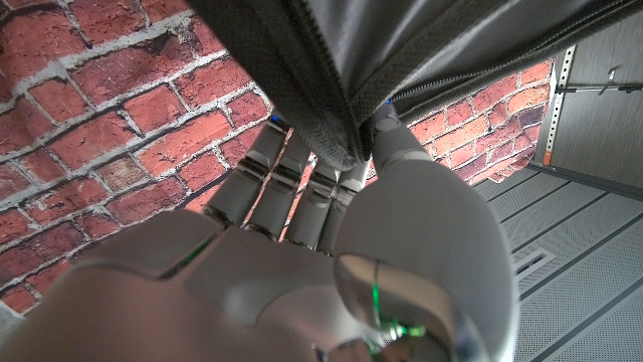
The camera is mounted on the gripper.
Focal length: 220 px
What distance is the surface at (x=158, y=18) from the camera at, in centimeters? Use a full sentence.
Answer:
Looking through the camera, the surface at (x=158, y=18) is about 39.4 cm away.
Tell me the distance from the viewpoint to the surface at (x=223, y=89). [centimeters] Use a full sentence.
Answer:
The z-distance from the camera to the surface at (x=223, y=89) is 46.9 cm.
For this image, determine the depth of the surface at (x=99, y=207). [centimeters] Use a full sentence.
Answer:
The distance between the camera and the surface at (x=99, y=207) comes out to 49.0 cm.
